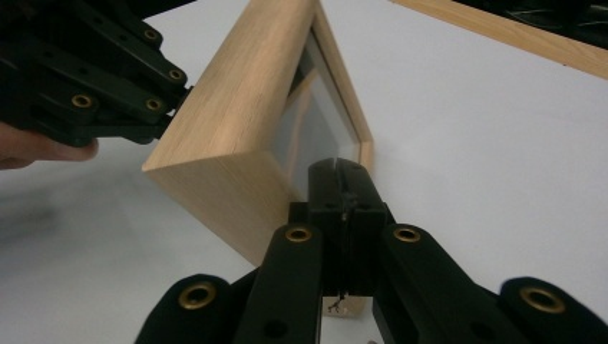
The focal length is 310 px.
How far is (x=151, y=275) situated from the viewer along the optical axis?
18.1 centimetres

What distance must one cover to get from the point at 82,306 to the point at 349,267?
0.17 metres

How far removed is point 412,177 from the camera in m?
0.22

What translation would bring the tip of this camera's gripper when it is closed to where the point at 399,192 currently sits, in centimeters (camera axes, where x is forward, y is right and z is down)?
(9.6, 5.5, 0.8)

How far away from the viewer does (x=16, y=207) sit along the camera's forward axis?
0.721ft

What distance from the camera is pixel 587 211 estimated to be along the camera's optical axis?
191 millimetres

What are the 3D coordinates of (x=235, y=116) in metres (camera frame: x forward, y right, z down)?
(0.077, -0.017, -0.014)

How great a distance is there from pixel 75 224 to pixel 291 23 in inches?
7.92

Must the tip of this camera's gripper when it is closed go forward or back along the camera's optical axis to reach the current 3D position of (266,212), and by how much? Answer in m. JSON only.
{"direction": "back", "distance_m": 0.027}

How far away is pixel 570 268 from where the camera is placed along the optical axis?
17.0cm

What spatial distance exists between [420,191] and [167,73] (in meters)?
0.17

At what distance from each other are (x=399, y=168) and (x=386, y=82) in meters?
0.10

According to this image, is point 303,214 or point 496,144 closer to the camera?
point 303,214

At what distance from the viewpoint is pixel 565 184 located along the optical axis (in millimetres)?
204

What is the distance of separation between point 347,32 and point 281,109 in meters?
0.30

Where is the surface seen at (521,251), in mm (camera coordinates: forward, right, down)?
(177, 125, 46)

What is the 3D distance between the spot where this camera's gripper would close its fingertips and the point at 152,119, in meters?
0.07

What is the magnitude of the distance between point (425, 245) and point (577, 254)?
17.1 centimetres

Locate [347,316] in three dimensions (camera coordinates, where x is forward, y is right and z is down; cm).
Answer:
(16.1, 2.3, 7.5)

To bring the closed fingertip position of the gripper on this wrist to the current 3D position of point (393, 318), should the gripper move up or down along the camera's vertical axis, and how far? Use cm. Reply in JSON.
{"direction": "down", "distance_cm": 2.6}

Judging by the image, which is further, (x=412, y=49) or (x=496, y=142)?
(x=412, y=49)

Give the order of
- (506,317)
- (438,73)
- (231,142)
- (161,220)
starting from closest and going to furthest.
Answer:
1. (506,317)
2. (231,142)
3. (161,220)
4. (438,73)

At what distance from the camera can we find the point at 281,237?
0.224 feet

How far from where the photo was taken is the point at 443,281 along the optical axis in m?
0.06

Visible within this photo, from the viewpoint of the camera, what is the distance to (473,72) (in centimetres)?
28.7

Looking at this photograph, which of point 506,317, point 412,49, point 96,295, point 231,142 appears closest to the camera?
point 506,317
